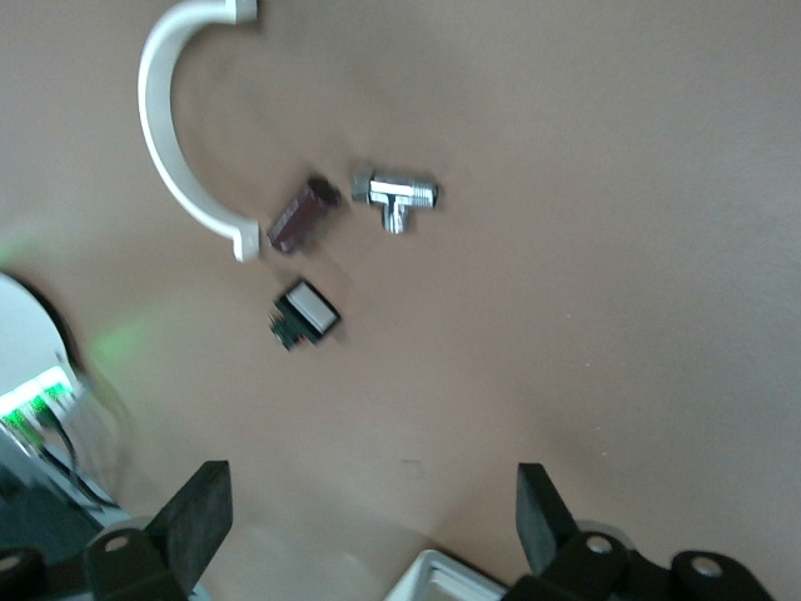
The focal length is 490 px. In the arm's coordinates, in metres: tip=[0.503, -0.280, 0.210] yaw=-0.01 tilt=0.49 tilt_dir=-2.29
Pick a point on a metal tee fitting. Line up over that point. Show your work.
Metal tee fitting: pixel (397, 195)
Going straight down, the gripper lands at: (486, 266)
Offset right in the picture ≈ -0.061 m
Offset up in the picture ≈ 0.051 m
Picture right, in the arm's axes = (cos(yaw), sin(yaw)) = (cos(-0.01), sin(-0.01)) = (1.000, -0.010)
Picture up, in the arm's axes = (-sin(yaw), cos(yaw)) = (0.010, 1.000)
Move = offset right · picture right + offset up · picture up = -0.061 · (1.000, -0.010) + 0.051 · (0.010, 1.000) = (-0.060, 0.052) m
New position = tip + move = (0.503, -0.280) + (-0.060, 0.052) = (0.443, -0.228) m
Distance to move = √((-0.060)² + 0.052²) = 0.079 m
Lined up before moving (within 0.02 m)? 0.079 ≥ 0.02, so no
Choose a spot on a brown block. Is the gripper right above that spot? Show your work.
Brown block: pixel (303, 213)
Going straight down, the gripper lands at: (486, 266)
Offset right in the picture ≈ -0.131 m
Offset up in the picture ≈ 0.036 m
Picture right, in the arm's axes = (cos(yaw), sin(yaw)) = (cos(-0.01), sin(-0.01)) = (1.000, -0.010)
Picture up, in the arm's axes = (-sin(yaw), cos(yaw)) = (0.010, 1.000)
Move = offset right · picture right + offset up · picture up = -0.131 · (1.000, -0.010) + 0.036 · (0.010, 1.000) = (-0.131, 0.037) m
New position = tip + move = (0.503, -0.280) + (-0.131, 0.037) = (0.372, -0.243) m
Distance to move = √((-0.131)² + 0.037²) = 0.136 m
Lined up (within 0.02 m)? 0.136 ≥ 0.02, so no
